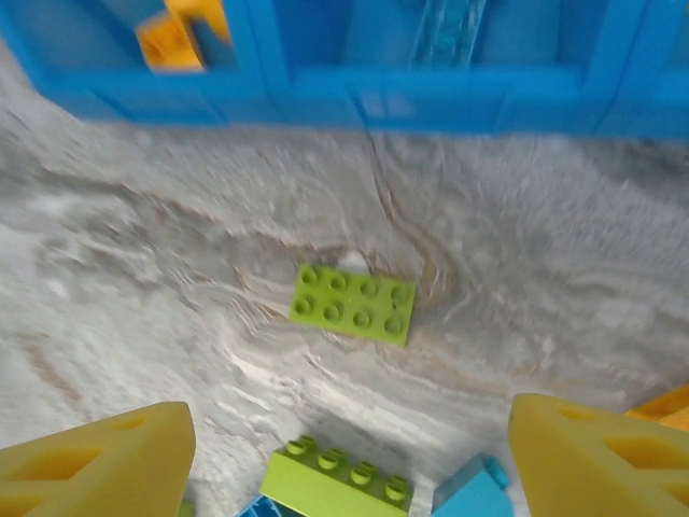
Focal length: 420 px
If you cut the photo vertically between the blue brick located at (475,492) and the lime green brick located at (362,306), would the lime green brick located at (362,306) be on the right-hand piece?
No
To slide the lime green brick located at (362,306) away from the blue brick located at (475,492), which way do I push it, left or right, from the camera's view?
Left
